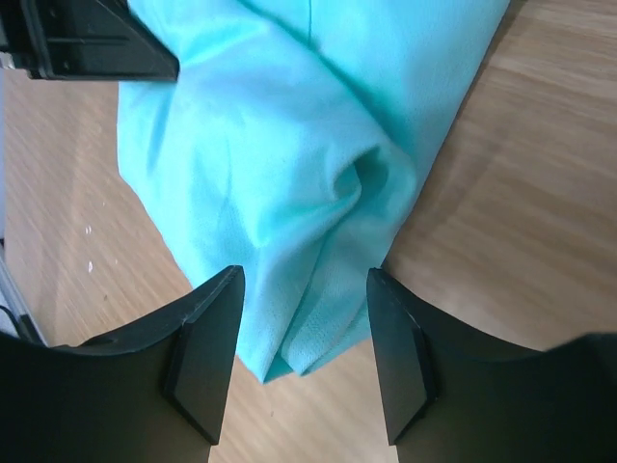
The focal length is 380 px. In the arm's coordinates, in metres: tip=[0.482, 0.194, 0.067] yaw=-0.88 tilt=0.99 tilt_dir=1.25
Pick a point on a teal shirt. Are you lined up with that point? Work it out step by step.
Teal shirt: at (290, 174)
Spot straight below the gripper: (312, 274)
Gap right in the image ≈ -0.002 m
Gap up in the image ≈ 0.040 m
Image right, in the arm's axes = (cos(yaw), sin(yaw)) = (cos(-0.88), sin(-0.88)) = (0.637, -0.771)
Image up, in the arm's axes = (-sin(yaw), cos(yaw)) = (0.771, 0.637)
Move = gap right × image right + gap up × image up = -0.002 × (0.637, -0.771) + 0.040 × (0.771, 0.637) = (0.030, 0.027) m
Goal = tip + move = (0.482, 0.194) + (0.030, 0.027) = (0.512, 0.221) m
Distance to move = √(0.030² + 0.027²) = 0.040 m
Lined up (within 0.02 m)? 0.040 ≥ 0.02, so no
